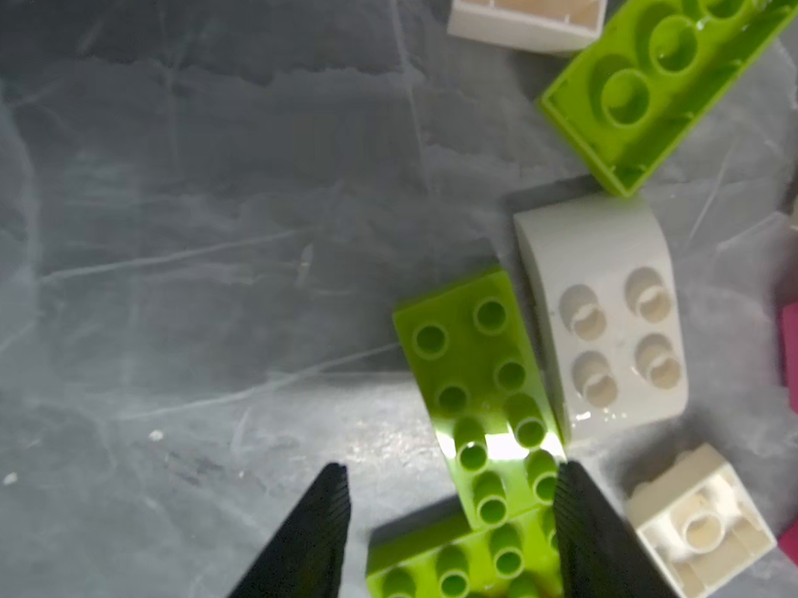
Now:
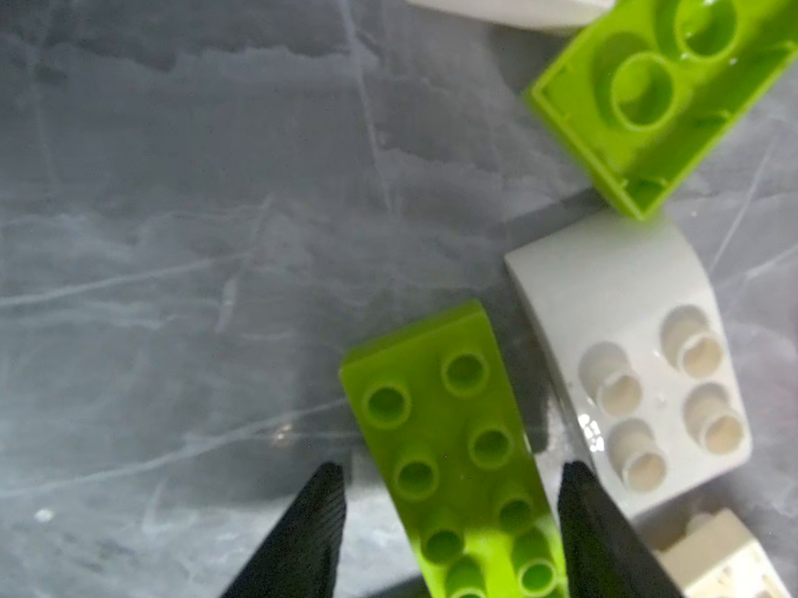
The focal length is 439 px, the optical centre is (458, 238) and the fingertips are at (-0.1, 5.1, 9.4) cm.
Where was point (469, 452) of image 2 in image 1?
[494, 380]
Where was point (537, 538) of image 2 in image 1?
[547, 456]
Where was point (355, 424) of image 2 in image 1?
[403, 360]
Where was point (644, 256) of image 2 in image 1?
[619, 225]
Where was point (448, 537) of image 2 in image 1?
[477, 451]
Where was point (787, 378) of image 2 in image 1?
[755, 335]
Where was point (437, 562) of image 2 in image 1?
[468, 470]
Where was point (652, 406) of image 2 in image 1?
[612, 343]
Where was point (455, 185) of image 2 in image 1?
[482, 172]
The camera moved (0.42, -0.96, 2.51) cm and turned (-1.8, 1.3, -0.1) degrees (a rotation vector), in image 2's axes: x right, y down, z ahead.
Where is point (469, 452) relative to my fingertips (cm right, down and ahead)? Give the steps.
Same point in image 1: (494, 380)
Lens distortion: small
With the camera's turn undone = (494, 380) rotated by (1.8, -1.3, 0.1) degrees = (483, 365)
Parallax in y = 365 - 452 = -87 px
Pixels from centre = 365 - 238 = 127 px
Depth = (focal length * move down - pixels from centre * move ahead) / parallax = (439 * (-0.96) - 127 * 2.51) / (-87) = (-421.44 - 318.77) / (-87) = -740.21 / (-87) = 8.5 cm
Right of the camera: about 0.2 cm
Down from the camera: about 3.9 cm
From the fingertips = (right, down, depth) - fingertips = (0.2, 3.9, 8.5) - (-0.1, 5.1, 9.4) = (0.3, -1.2, -0.9) cm
Between the fingers? maybe
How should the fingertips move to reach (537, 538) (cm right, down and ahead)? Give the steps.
Same point in image 1: (547, 456)
Lens distortion: small
With the camera's turn undone = (547, 456) rotated by (1.8, -1.3, 0.1) degrees = (535, 438)
Parallax in y = 438 - 538 = -100 px
Pixels from centre = 438 - 238 = 200 px
Depth = (focal length * move down - pixels from centre * move ahead) / parallax = (439 * (-0.96) - 200 * 2.51) / (-100) = (-421.44 - 502) / (-100) = -923.44 / (-100) = 9.2 cm
Right of the camera: about 1.7 cm
Down from the camera: about 5.9 cm
From the fingertips = (right, down, depth) - fingertips = (1.7, 5.9, 9.2) - (-0.1, 5.1, 9.4) = (1.8, 0.8, -0.2) cm
Between the fingers? yes
